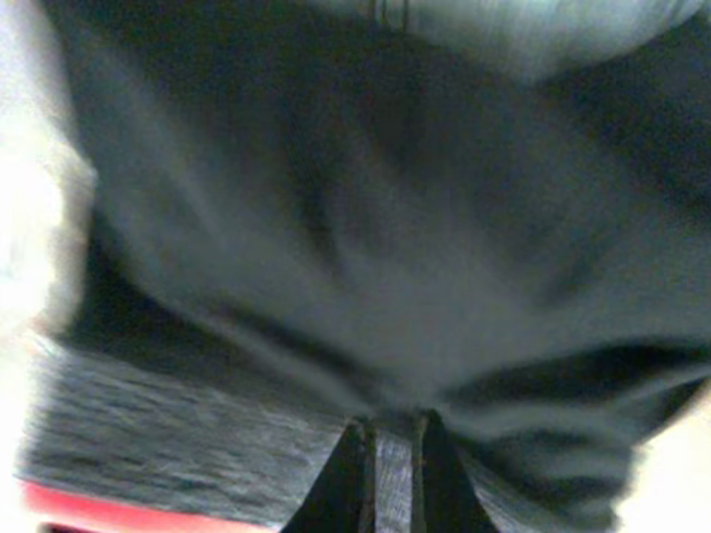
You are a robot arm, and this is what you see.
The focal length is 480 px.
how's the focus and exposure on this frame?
Most of it is blurry, and the left edge and lower right corner are blown out.
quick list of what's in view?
dark cloth, grey textured surface, red strip, gripper tips
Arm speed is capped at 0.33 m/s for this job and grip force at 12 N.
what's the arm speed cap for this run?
0.33 m/s
What distance separates the dark fabric at (396,253) from the spot at pixel (710,132)? Answer in cm. Round it.
11
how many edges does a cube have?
12
Range to the dark fabric at (396,253)? Answer in cm. Round it.
17
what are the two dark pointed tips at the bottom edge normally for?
gripping and picking things up
